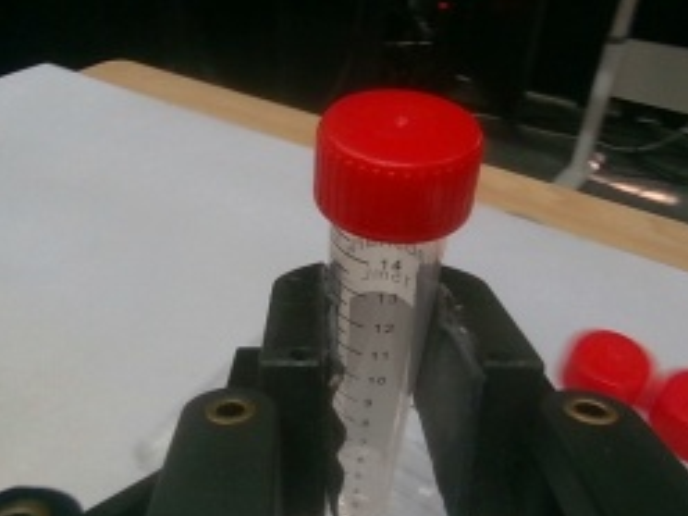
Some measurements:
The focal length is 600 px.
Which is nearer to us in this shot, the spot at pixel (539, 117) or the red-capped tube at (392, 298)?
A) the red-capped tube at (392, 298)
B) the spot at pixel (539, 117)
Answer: A)
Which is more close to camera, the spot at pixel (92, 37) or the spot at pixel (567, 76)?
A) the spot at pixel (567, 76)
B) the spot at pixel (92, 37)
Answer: B)
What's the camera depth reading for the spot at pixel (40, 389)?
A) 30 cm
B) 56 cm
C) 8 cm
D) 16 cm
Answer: A)
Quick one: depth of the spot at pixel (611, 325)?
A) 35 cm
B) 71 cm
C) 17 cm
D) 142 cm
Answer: A)
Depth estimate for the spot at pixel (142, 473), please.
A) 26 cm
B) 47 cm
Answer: A)
